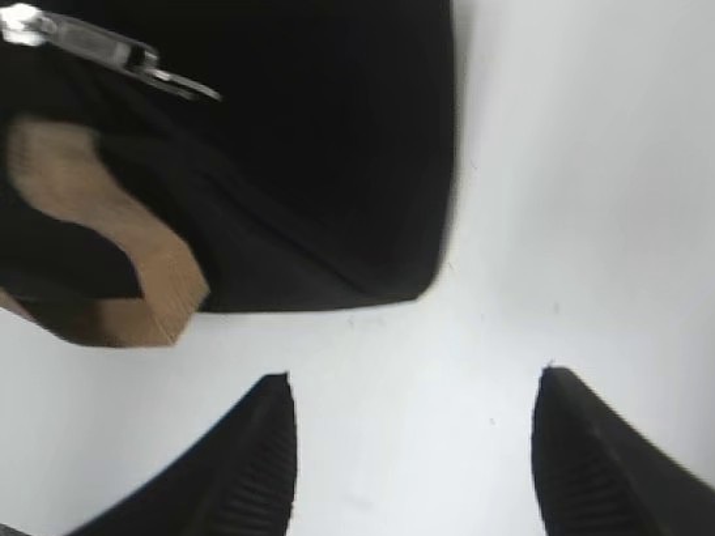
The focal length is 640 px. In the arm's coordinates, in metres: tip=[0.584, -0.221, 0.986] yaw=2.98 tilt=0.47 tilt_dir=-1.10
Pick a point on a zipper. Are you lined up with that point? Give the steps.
Zipper: pixel (33, 26)
Where the gripper would land: (520, 322)
Offset right in the image ≈ -0.100 m
Offset up in the image ≈ 0.088 m
Image right, in the arm's axes = (cos(yaw), sin(yaw)) = (cos(2.98), sin(2.98)) = (-0.987, 0.161)
Image up, in the arm's axes = (-sin(yaw), cos(yaw)) = (-0.161, -0.987)
Move = offset right · image right + offset up · image up = -0.100 · (-0.987, 0.161) + 0.088 · (-0.161, -0.987) = (0.085, -0.103) m
New position = tip + move = (0.584, -0.221) + (0.085, -0.103) = (0.669, -0.324) m
Length of the move = √(0.085² + (-0.103)²) = 0.134 m
Lined up (within 0.02 m)? 0.134 ≥ 0.02, so no
